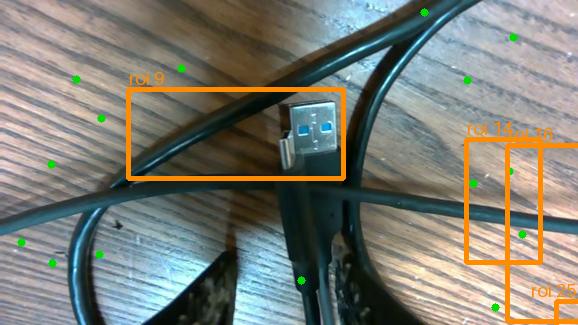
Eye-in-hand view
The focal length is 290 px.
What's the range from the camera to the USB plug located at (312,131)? About 0.079 metres.
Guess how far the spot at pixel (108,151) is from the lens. About 0.081 metres.
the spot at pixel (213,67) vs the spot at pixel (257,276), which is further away The spot at pixel (257,276).
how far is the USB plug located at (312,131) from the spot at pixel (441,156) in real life About 0.041 metres.
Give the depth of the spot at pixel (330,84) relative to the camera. About 0.079 metres.
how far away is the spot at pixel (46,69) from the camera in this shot About 0.073 metres.
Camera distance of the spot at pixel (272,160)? About 0.085 metres.
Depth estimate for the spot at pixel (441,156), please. About 0.088 metres.
